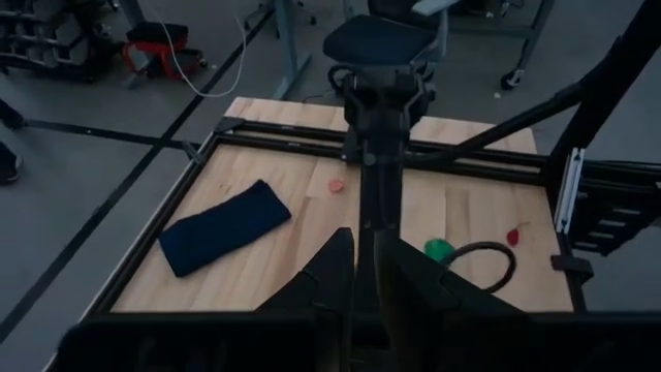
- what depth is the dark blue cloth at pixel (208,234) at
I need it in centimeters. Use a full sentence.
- The dark blue cloth at pixel (208,234) is at a depth of 61.5 centimeters.
